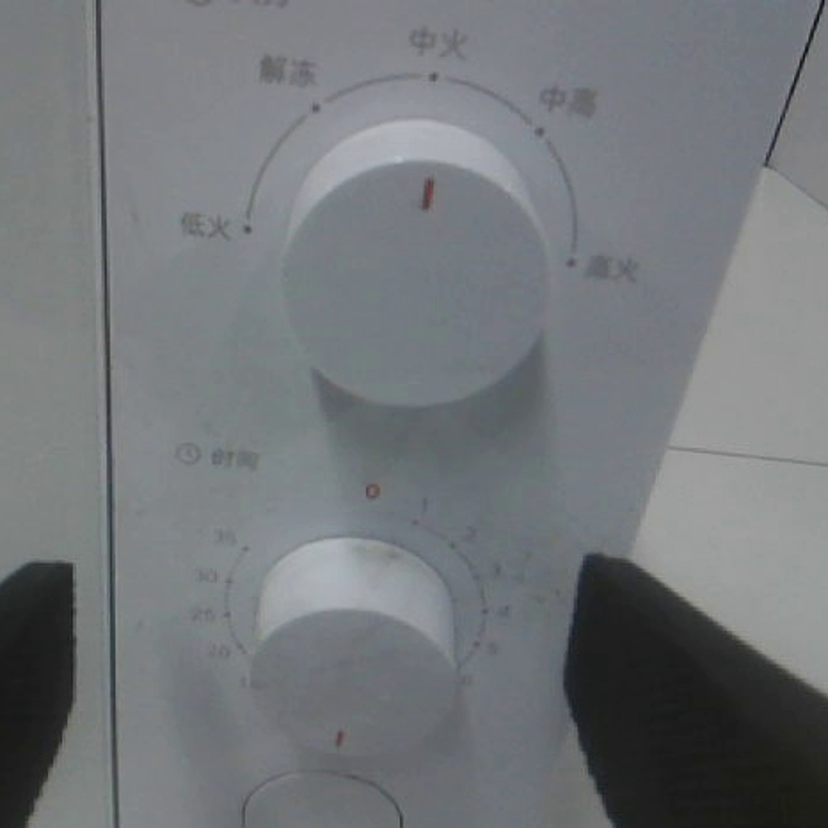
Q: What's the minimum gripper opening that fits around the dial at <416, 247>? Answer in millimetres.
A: 35 mm
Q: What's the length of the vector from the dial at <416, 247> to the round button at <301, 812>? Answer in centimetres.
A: 13.8 cm
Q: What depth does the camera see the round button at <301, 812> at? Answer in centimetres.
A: 19.6 cm
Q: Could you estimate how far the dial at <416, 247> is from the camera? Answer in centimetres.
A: 11.5 cm
